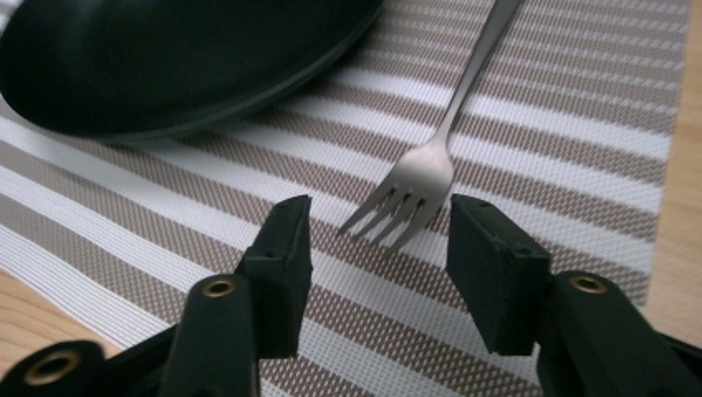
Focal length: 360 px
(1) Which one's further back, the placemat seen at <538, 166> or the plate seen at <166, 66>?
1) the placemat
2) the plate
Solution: 2) the plate
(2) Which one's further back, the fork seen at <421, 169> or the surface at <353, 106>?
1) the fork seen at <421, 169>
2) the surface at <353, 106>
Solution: 2) the surface at <353, 106>
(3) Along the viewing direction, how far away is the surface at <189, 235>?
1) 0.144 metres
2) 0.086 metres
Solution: 1) 0.144 metres
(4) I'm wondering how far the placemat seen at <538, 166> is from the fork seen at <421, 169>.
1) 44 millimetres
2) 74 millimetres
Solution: 1) 44 millimetres
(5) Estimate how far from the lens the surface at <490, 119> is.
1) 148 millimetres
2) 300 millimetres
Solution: 1) 148 millimetres
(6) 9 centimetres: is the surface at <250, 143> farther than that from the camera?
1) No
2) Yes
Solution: 2) Yes
